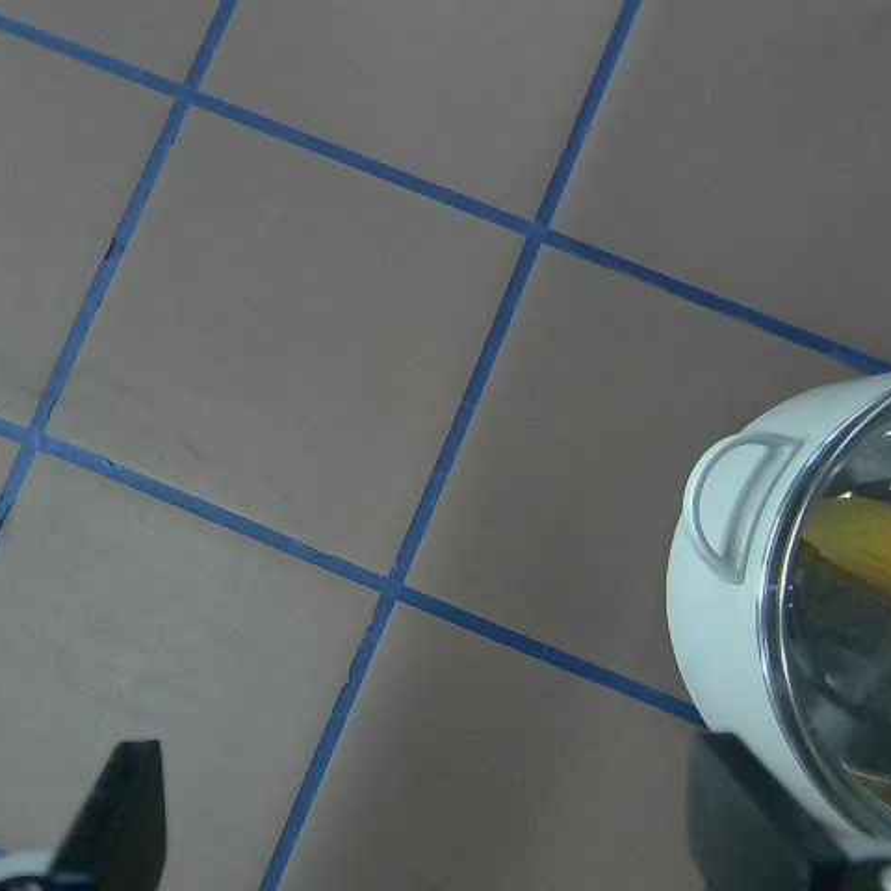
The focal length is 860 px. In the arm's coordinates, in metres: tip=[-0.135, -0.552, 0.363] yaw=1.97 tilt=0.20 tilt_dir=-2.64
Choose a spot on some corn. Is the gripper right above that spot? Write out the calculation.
Corn: pixel (880, 542)
Where the gripper would land: (386, 599)
Offset right in the image ~ 0.246 m
Offset up in the image ~ 0.033 m
Image right, in the arm's axes = (cos(yaw), sin(yaw)) = (cos(1.97), sin(1.97)) = (-0.389, 0.921)
Image up, in the arm's axes = (-sin(yaw), cos(yaw)) = (-0.921, -0.389)
Move = offset right * image right + offset up * image up = 0.246 * (-0.389, 0.921) + 0.033 * (-0.921, -0.389) = (-0.126, 0.214) m
New position = tip + move = (-0.135, -0.552) + (-0.126, 0.214) = (-0.261, -0.338) m
Distance to move = sqrt((-0.126)**2 + 0.214**2) = 0.248 m
Lined up (within 0.02 m)? 0.248 >= 0.02, so no
